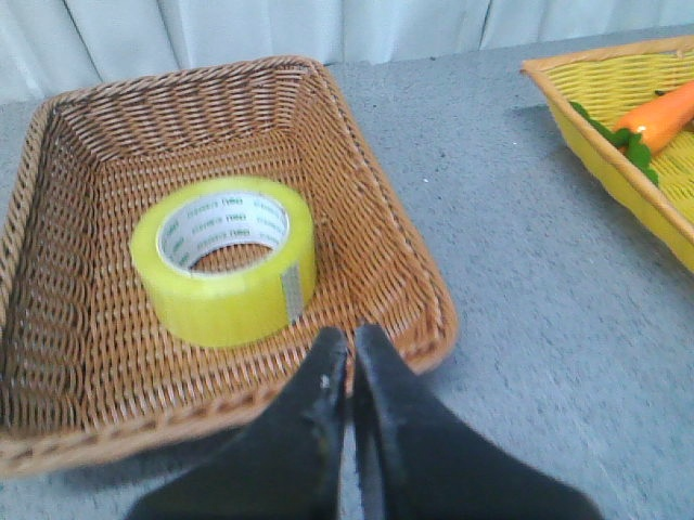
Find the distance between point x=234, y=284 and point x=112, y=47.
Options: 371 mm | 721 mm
371 mm
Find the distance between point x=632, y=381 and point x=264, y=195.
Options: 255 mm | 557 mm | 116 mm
255 mm
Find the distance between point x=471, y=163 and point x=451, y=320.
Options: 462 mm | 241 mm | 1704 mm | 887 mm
241 mm
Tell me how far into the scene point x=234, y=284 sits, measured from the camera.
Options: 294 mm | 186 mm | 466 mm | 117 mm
294 mm
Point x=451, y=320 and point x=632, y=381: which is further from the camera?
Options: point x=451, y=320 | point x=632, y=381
point x=632, y=381
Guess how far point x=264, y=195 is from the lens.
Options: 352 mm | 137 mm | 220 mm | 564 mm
352 mm
